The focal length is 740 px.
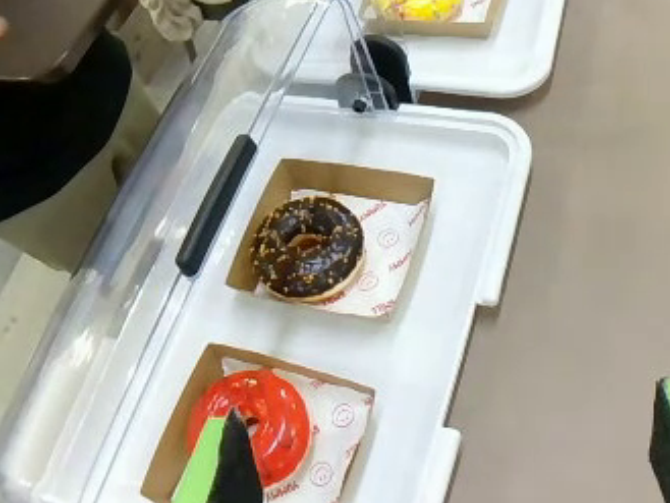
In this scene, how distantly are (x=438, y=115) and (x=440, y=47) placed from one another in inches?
3.88

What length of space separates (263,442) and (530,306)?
8.78 inches

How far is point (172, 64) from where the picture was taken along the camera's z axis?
6.667ft

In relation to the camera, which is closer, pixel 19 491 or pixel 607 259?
pixel 19 491

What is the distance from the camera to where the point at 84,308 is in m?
0.433

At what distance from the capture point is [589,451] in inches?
18.94

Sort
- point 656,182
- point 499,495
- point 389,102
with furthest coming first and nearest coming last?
point 389,102 > point 656,182 > point 499,495

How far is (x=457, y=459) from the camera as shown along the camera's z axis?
50.0 cm

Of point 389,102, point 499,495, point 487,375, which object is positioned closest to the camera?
point 499,495

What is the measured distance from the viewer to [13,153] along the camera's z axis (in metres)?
0.803

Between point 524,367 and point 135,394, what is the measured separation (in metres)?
0.281

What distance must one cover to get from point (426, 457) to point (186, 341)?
220mm

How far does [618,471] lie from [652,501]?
0.109 ft

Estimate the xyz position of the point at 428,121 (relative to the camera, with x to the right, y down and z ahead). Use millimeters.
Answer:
(82, -114, 634)

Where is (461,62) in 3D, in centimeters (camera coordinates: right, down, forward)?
(11.9, -17.8, 67.3)

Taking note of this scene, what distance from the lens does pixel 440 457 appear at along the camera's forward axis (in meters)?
0.484

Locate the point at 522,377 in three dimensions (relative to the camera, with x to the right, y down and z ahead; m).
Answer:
(0.135, 0.093, 0.521)

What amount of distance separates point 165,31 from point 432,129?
4.252 ft

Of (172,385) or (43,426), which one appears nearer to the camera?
(43,426)

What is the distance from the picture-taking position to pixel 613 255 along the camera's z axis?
1.809ft

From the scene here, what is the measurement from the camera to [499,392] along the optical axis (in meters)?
0.520

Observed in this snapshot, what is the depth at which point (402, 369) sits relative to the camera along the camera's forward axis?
53.8cm

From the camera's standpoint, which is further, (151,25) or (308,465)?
(151,25)
